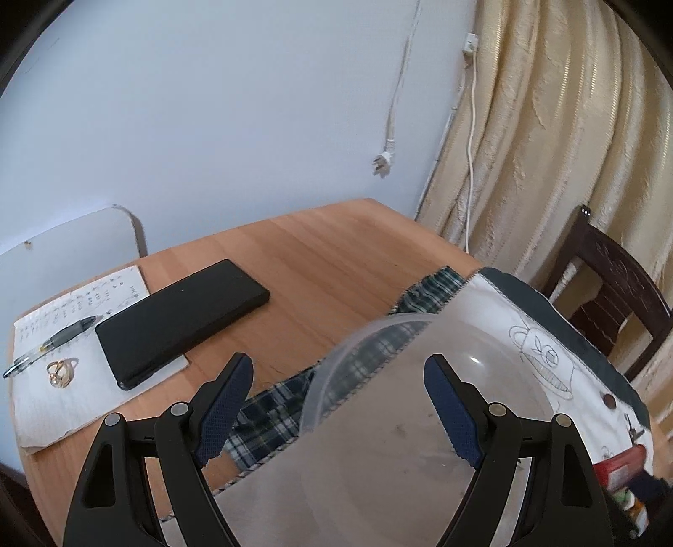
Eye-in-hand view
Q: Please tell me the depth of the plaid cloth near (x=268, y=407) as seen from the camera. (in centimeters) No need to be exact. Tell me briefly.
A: 16 centimetres or so.
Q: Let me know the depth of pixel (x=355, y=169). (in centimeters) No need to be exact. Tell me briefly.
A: 48 centimetres.
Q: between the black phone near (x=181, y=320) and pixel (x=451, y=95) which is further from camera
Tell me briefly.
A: Pixel (x=451, y=95), I'd say.
